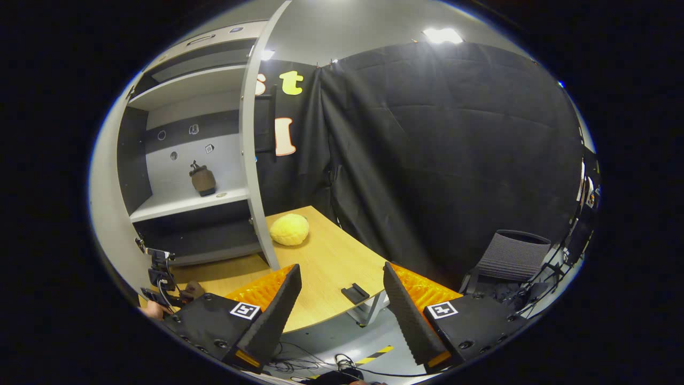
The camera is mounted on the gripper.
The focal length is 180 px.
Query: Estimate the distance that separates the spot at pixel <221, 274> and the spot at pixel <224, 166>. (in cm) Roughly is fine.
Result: approx 49 cm
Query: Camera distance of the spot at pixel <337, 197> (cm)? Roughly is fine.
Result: Approximately 123 cm.
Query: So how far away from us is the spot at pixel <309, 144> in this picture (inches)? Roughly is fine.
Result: 48 in from the camera.
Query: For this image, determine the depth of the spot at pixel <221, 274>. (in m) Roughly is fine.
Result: 0.43 m or so.
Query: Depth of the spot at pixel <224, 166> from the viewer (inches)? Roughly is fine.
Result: Its depth is about 23 in.
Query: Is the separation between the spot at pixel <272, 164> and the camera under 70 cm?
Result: no
